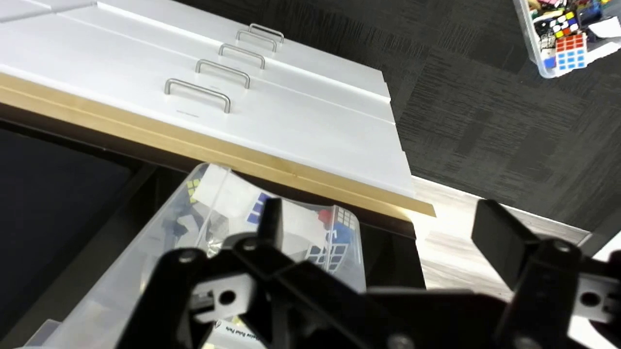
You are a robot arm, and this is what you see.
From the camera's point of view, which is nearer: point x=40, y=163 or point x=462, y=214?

point x=40, y=163

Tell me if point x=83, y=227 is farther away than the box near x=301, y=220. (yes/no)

No

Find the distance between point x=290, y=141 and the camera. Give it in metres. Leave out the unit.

0.597

